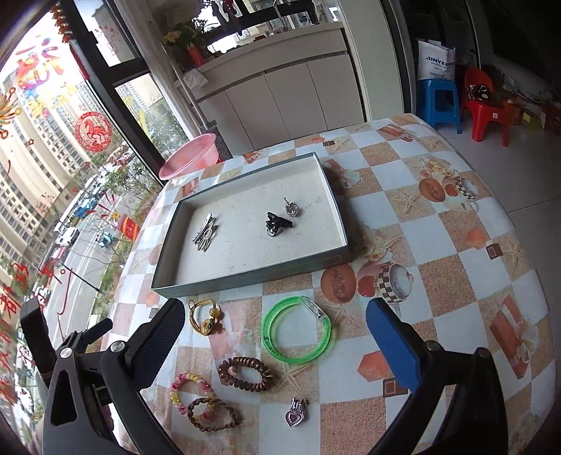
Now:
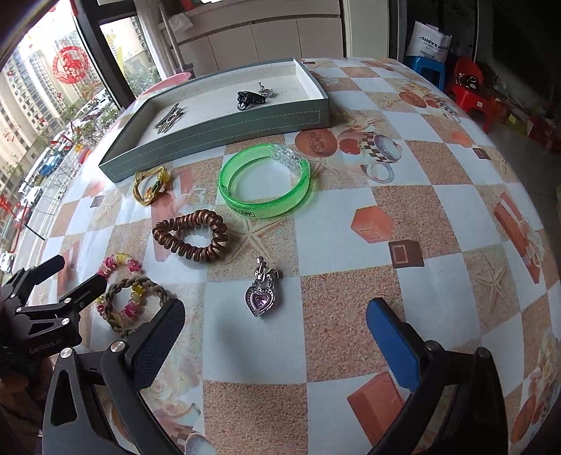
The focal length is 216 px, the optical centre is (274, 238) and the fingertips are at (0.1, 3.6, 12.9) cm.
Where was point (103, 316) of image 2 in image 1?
[184, 415]
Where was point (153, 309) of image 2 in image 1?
[224, 418]
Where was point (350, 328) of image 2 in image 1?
[348, 433]
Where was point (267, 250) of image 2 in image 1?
[299, 386]
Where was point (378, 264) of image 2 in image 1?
[373, 395]
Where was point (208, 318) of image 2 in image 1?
[262, 425]
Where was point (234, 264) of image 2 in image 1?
[277, 393]
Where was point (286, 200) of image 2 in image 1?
[312, 356]
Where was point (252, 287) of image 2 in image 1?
[289, 411]
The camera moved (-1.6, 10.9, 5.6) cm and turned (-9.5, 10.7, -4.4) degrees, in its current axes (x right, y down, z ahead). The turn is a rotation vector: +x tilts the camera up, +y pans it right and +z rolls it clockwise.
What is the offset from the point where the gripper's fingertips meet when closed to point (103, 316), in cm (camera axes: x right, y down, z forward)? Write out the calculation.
Same point in image 1: (184, 415)
Lens distortion: too large to triangulate
Depth ≈ 12.9 cm
Right of the camera ≈ -14.3 cm
Down from the camera ≈ 6.5 cm
From the fingertips = (right, down, depth) - fingertips = (-14.3, 6.5, 12.9) - (0.1, 3.6, 12.9) = (-14.4, 2.9, 0.0) cm
Between the fingers? no
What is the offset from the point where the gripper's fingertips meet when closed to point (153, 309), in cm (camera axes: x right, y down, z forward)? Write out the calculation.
Same point in image 1: (224, 418)
Lens distortion: too large to triangulate
Depth ≈ 13.4 cm
Right of the camera ≈ -8.9 cm
Down from the camera ≈ 5.2 cm
From the fingertips = (right, down, depth) - fingertips = (-8.9, 5.2, 13.4) - (0.1, 3.6, 12.9) = (-9.0, 1.6, 0.5) cm
Between the fingers? no
